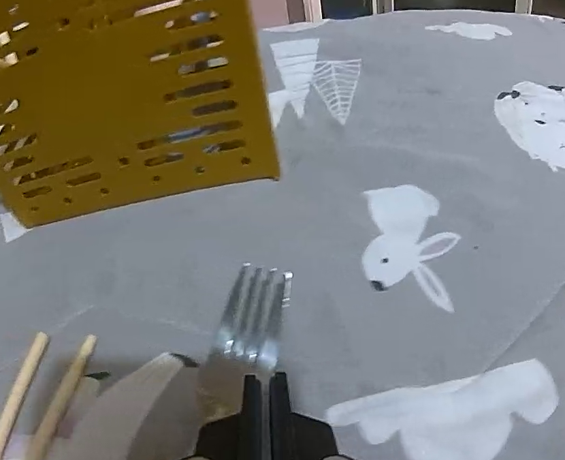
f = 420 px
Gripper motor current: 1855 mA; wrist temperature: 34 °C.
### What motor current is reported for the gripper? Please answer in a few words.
1855 mA

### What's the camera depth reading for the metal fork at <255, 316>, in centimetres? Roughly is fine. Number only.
15

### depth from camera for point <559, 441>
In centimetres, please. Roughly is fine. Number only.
10

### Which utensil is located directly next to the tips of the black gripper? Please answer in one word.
Fork

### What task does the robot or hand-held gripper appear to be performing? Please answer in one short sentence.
The gripper appears to be handling a fork, possibly to pick it up or put it away.

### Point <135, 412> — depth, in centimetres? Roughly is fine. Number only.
13

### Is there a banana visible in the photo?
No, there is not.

